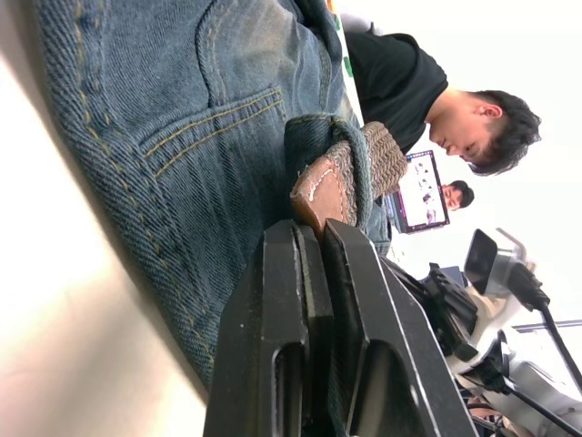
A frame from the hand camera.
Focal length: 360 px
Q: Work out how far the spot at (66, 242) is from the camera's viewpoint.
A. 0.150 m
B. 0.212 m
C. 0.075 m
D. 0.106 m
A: C. 0.075 m
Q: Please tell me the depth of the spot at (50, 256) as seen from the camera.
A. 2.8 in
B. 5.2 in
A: A. 2.8 in
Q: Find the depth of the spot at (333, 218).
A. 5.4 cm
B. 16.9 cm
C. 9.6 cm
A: C. 9.6 cm
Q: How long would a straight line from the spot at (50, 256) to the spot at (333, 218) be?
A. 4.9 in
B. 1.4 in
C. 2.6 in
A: C. 2.6 in
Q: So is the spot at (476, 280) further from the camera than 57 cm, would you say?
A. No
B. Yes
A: A. No
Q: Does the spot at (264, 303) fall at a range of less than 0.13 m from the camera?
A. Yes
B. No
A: A. Yes
